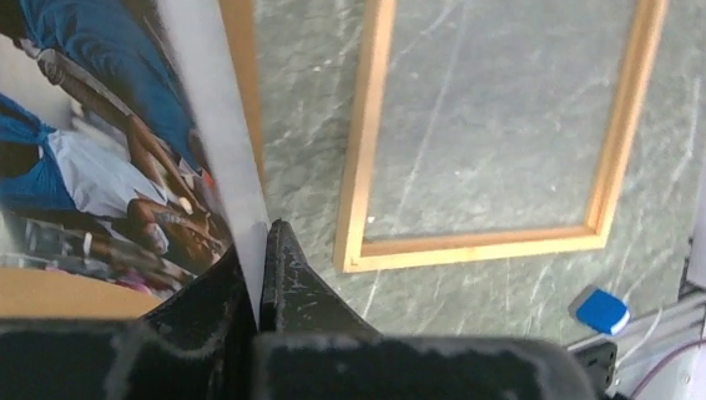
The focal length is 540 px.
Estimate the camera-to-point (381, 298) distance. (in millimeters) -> ~524 mm
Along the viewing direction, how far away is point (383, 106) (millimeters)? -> ~459 mm
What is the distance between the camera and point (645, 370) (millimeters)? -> ~802 mm
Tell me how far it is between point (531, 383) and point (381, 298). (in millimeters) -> ~497 mm
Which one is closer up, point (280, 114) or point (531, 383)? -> point (531, 383)
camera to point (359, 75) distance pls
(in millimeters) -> ~433 mm
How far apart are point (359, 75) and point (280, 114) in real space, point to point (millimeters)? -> ~73 mm
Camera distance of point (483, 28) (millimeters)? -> ~485 mm
